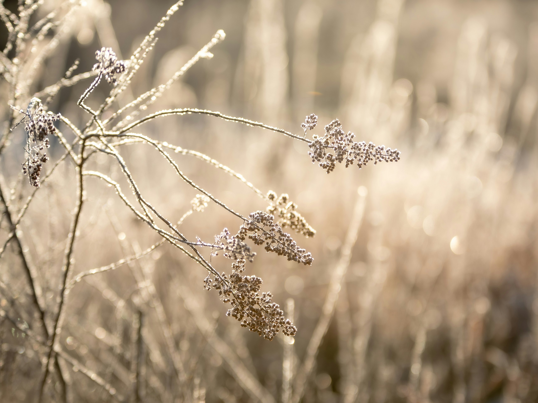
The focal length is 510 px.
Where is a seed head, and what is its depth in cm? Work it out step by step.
Pixel: (108, 65)
Endpoints: (99, 49), (116, 79)
Size in pixels = sqrt((116 - 99)**2 + (79 - 49)**2) = 34 px
True size ~ 2.0 cm
Distance from the camera = focal length * true size / size in pixels = 510 * 2.0 / 34 = 30.0 cm
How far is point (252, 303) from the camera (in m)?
0.299
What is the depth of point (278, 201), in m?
0.316
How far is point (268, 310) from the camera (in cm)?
30.0
